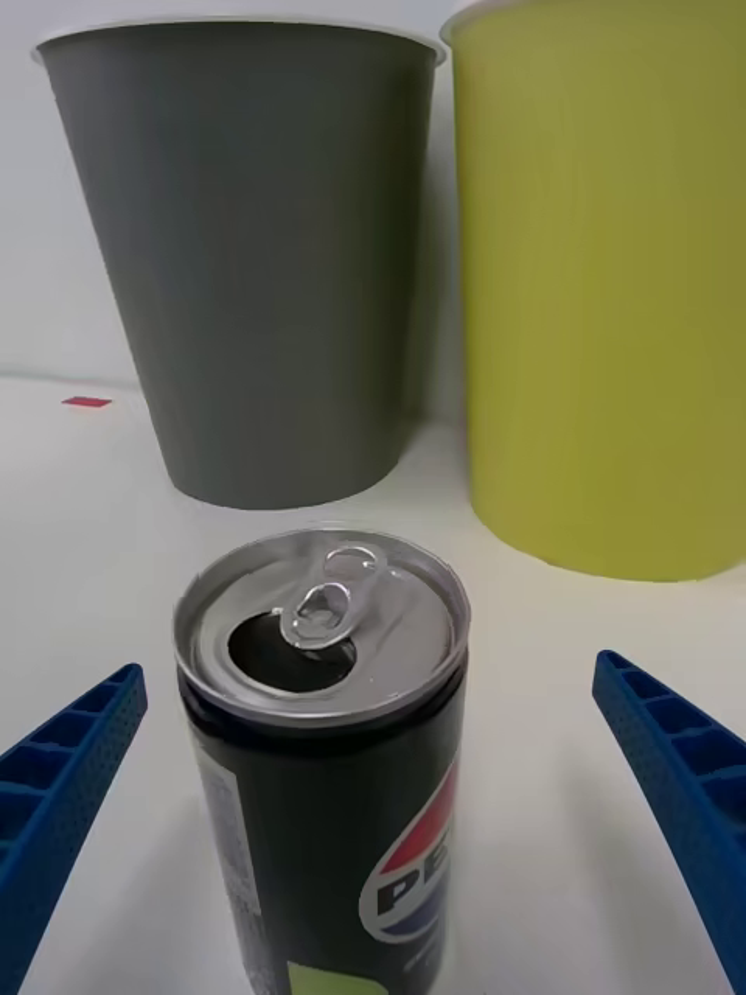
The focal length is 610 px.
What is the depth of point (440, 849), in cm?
11.9
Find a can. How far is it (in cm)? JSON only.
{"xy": [327, 748], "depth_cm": 9.0}
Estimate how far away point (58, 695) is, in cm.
23.1
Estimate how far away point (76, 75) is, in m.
0.255
